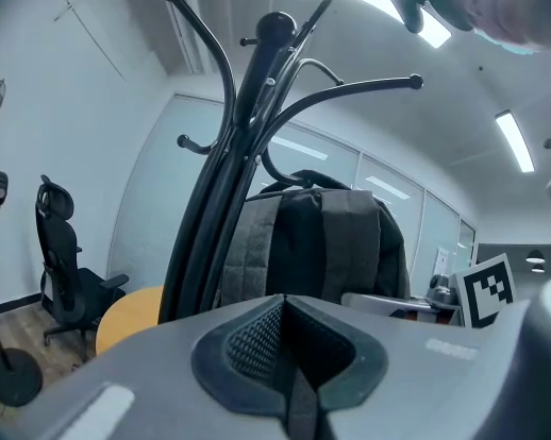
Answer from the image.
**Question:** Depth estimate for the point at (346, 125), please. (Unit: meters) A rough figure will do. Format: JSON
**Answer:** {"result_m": 1.5}

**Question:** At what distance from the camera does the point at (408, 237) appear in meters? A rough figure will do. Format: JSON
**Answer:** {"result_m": 1.5}

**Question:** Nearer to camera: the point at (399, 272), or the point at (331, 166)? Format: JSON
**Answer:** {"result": "point at (399, 272)"}

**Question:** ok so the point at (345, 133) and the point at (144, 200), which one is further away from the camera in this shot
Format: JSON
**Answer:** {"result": "point at (345, 133)"}

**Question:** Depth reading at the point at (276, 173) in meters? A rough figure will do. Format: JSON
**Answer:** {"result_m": 0.2}

